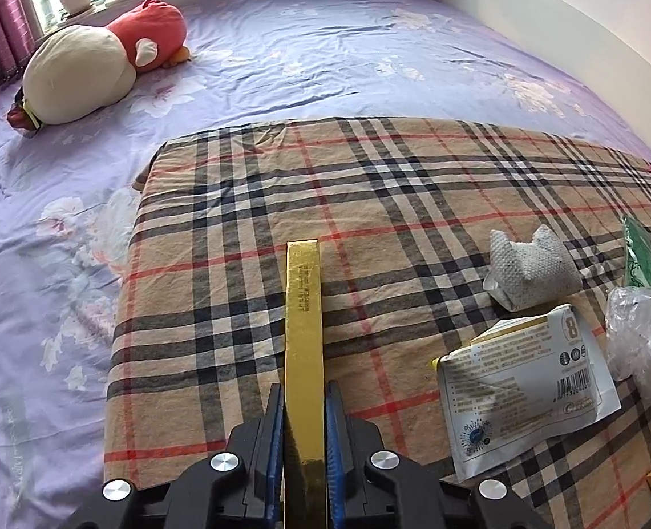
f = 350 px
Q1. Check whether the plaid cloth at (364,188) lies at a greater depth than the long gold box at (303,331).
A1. Yes.

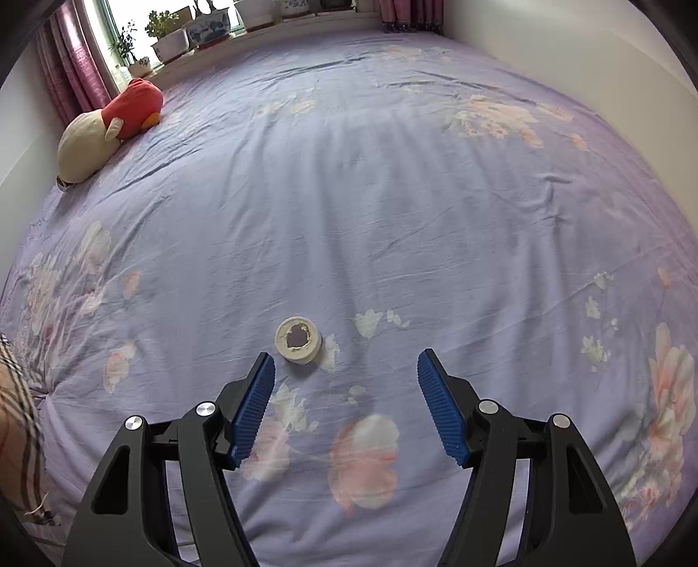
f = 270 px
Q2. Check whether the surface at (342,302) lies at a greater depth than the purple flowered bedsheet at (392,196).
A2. No.

